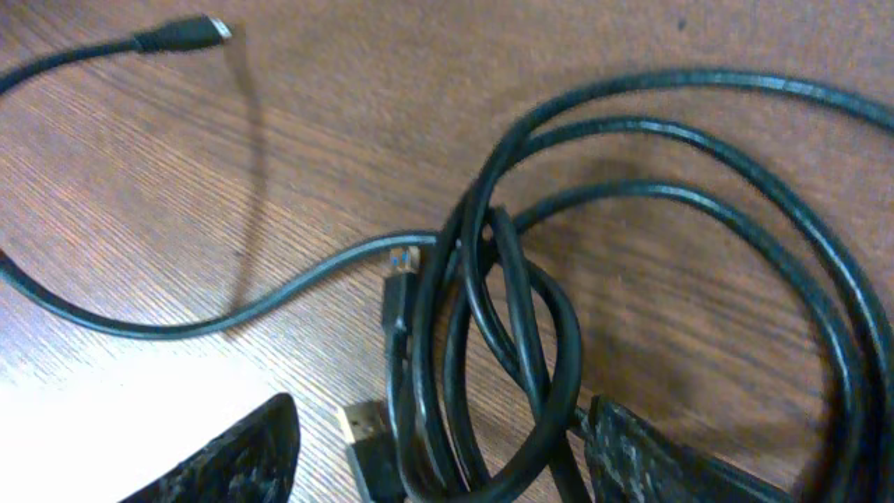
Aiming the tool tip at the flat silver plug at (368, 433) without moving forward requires 25 mm left and 46 mm down.
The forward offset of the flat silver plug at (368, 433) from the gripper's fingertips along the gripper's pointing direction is 39 mm.
